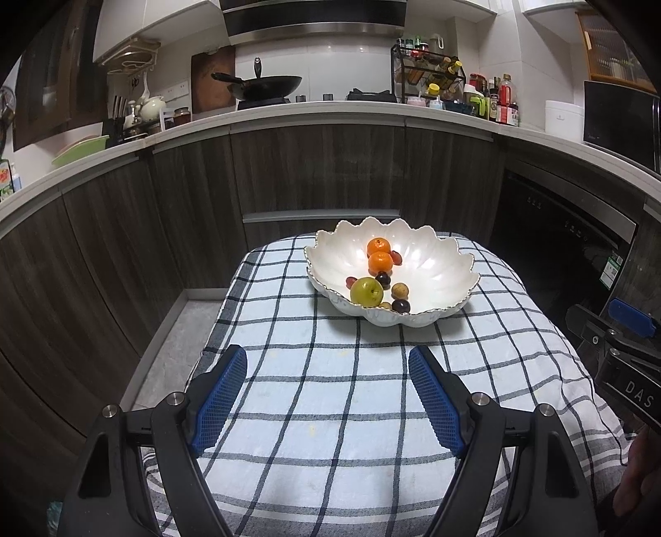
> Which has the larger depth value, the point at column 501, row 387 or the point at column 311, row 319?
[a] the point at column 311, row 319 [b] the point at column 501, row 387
a
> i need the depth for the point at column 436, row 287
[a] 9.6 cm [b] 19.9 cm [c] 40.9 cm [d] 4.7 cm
c
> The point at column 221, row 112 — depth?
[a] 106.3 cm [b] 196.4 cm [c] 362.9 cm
a
